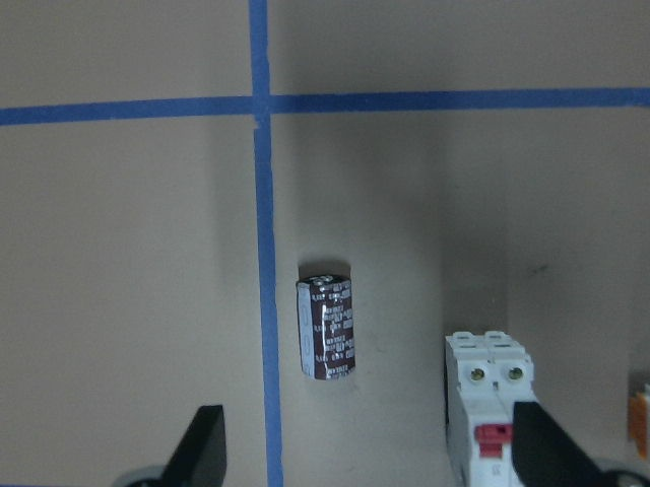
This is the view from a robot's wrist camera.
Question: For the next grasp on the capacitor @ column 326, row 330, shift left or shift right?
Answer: Left

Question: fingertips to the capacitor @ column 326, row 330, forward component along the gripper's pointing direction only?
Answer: 8.3cm

